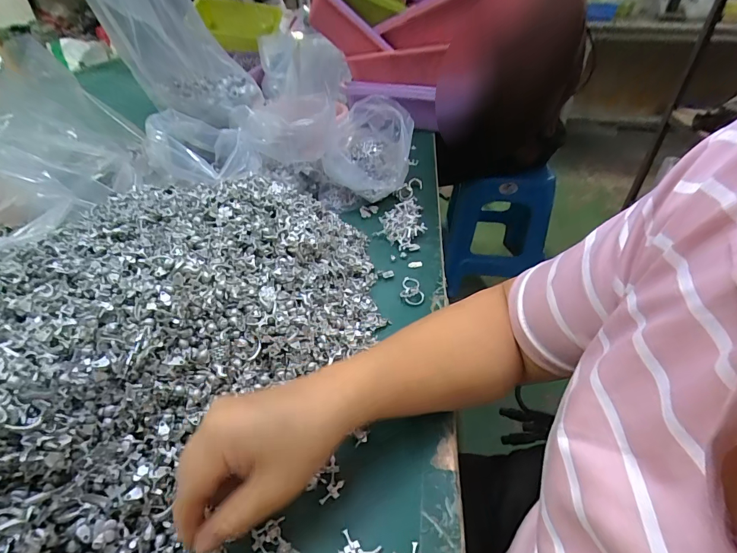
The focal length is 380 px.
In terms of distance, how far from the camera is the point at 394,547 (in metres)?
0.250

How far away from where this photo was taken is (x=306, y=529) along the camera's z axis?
25.7 centimetres

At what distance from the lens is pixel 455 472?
0.940 feet

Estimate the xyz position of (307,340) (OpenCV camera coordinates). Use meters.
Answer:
(-0.053, 0.056, 0.338)

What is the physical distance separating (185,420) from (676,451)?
294 mm

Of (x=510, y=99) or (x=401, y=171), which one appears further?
(x=510, y=99)

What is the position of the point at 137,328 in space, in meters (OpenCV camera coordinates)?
(-0.172, 0.039, 0.287)

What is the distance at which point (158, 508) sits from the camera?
257 mm

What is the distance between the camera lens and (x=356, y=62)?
0.705 m

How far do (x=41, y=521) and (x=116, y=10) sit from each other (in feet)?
1.755

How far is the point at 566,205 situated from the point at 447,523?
1715 mm

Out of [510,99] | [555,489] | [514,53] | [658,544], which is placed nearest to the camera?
[658,544]

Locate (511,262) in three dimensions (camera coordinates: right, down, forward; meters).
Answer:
(0.482, -0.047, 1.292)

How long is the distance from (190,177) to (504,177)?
91.6 centimetres

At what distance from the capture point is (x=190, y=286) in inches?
12.70

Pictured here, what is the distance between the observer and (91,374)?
0.265 m

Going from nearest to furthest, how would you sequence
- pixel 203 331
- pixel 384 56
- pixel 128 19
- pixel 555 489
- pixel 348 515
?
pixel 555 489
pixel 348 515
pixel 203 331
pixel 128 19
pixel 384 56

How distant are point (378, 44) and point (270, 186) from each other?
401 mm

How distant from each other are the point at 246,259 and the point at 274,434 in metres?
0.190

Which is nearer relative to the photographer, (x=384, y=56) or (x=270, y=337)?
(x=270, y=337)

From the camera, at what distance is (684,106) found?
3.999 ft

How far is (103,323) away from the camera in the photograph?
29.3cm
